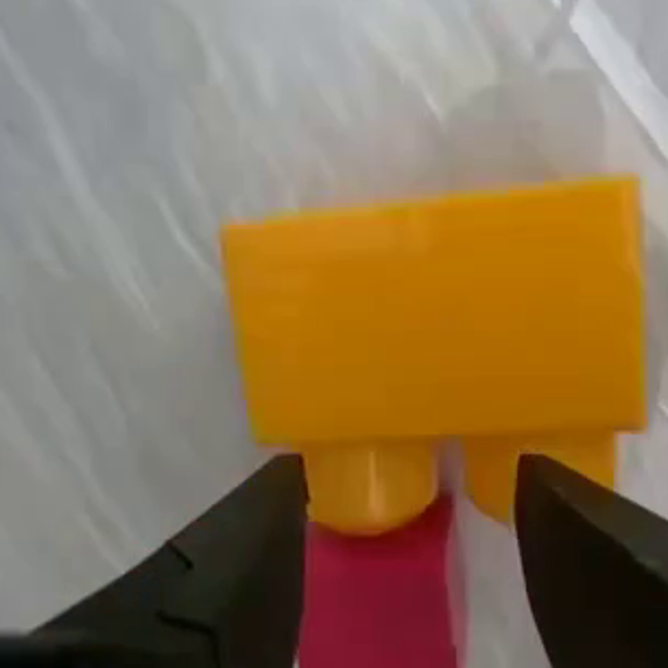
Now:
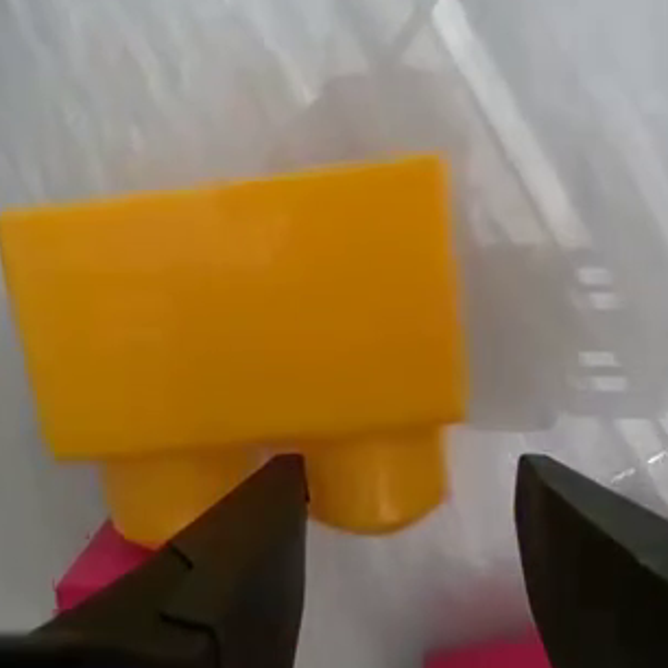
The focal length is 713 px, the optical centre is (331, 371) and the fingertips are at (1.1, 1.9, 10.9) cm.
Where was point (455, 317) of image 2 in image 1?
[634, 324]
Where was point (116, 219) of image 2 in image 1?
[320, 237]
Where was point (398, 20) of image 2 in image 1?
[536, 29]
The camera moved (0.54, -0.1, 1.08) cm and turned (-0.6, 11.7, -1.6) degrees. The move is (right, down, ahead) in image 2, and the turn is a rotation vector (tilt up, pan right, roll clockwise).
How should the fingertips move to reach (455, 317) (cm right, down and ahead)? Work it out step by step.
Match in image 1: (634, 324)
Lens distortion: small, but the point shifts too little to triangulate reliably
Estimated depth ≈ 9.9 cm
Right of the camera = (x - centre x) × depth / focal length = (455 - 331) × 9.9 / 713 = 1.7 cm
Down from the camera = (y - centre y) × depth / focal length = (317 - 371) × 9.9 / 713 = -0.7 cm
From the fingertips = (right, down, depth) - fingertips = (1.7, -0.7, 9.9) - (1.1, 1.9, 10.9) = (0.6, -2.6, -1.0) cm
Would closing now pinch that exact spot? no
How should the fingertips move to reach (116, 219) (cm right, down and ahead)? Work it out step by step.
Match in image 1: (320, 237)
Lens distortion: small
With the camera's turn undone = (320, 237) rotated by (0.6, -11.7, 1.6) degrees = (176, 224)
Shift in x = 176 - 116 = 60 px
Pixels from centre = 176 - 331 = -155 px
Depth = (focal length × move right - pixels from centre × move ahead) / shift = (713 × 0.54 - (-155) × 1.08) / 60 = (385.02 - (-167.4)) / 60 = 552.42 / 60 = 9.2 cm
Right of the camera = (x - centre x) × depth / focal length = (116 - 331) × 9.2 / 713 = -2.8 cm
Down from the camera = (y - centre y) × depth / focal length = (219 - 371) × 9.2 / 713 = -2.0 cm
From the fingertips = (right, down, depth) - fingertips = (-2.8, -2.0, 9.2) - (1.1, 1.9, 10.9) = (-3.9, -3.9, -1.7) cm
Would closing now pinch that exact spot? no
